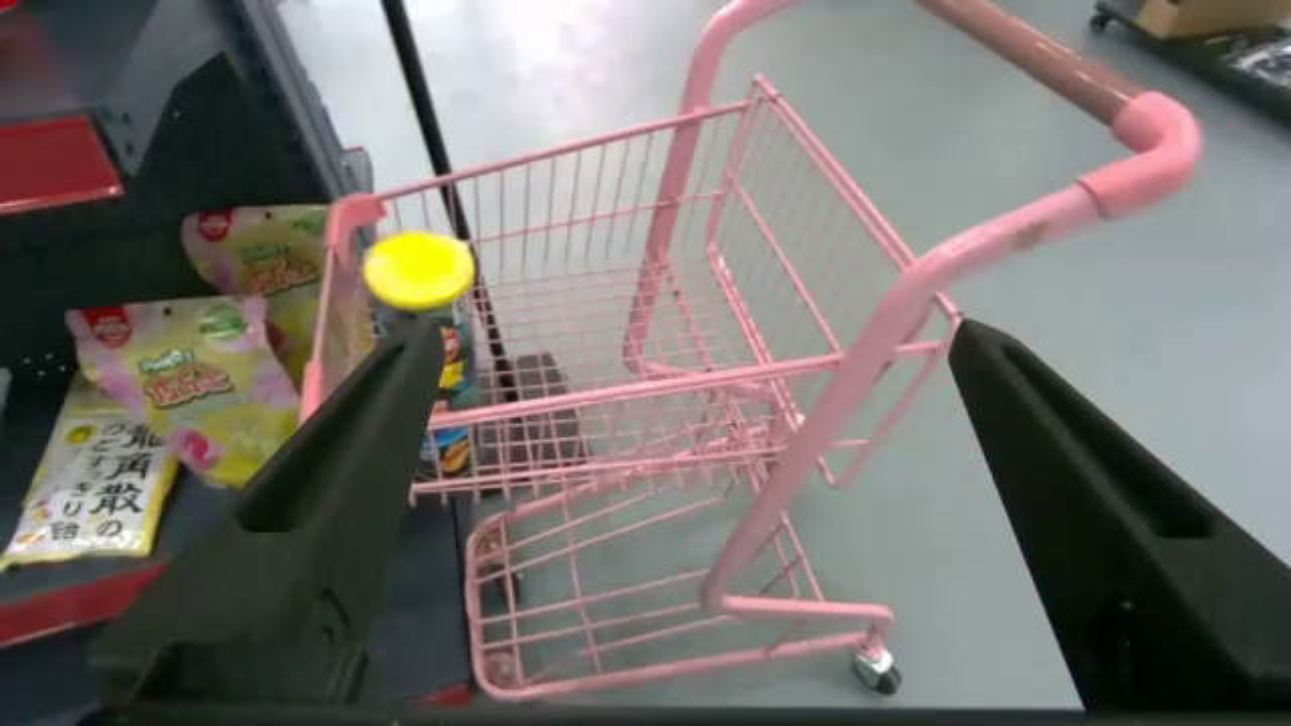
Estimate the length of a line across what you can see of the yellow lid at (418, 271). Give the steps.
Actual span ≈ 6.8 cm
Endpoints: (364, 271), (475, 271)
Apparent span = 475 - 364 = 111 px
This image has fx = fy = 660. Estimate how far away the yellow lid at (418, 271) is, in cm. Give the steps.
Distance = focal length * actual span / apparent span = 660 * 6.8 / 111 = 40.4 cm
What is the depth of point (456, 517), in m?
1.05
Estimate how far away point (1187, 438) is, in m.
1.33
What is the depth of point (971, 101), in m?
2.20
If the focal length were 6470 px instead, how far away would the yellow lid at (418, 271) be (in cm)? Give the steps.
Distance = focal length * actual span / apparent span = 6470 * 6.8 / 111 = 396.4 cm
